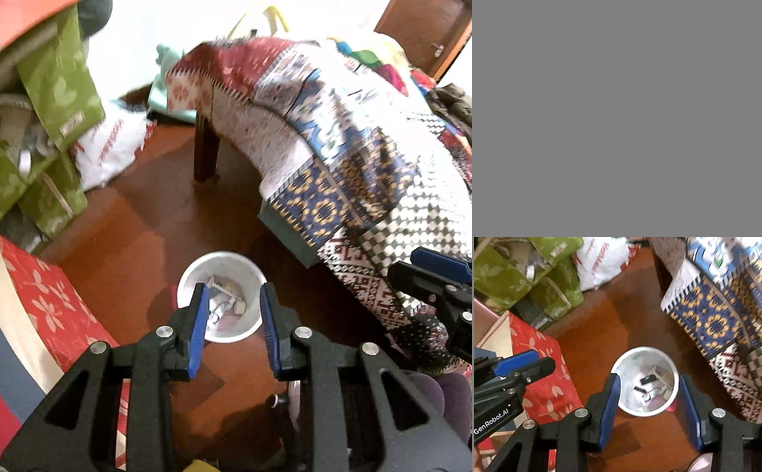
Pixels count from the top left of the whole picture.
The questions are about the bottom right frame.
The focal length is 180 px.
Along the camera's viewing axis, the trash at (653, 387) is 610 mm out.
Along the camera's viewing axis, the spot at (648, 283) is 757 mm out.
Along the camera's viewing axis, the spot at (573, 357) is 786 mm out.
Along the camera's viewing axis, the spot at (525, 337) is 577 mm out.
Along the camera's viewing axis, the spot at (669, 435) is 567 mm out.
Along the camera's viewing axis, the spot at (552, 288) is 700 mm out.
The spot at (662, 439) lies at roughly 573 mm from the camera.
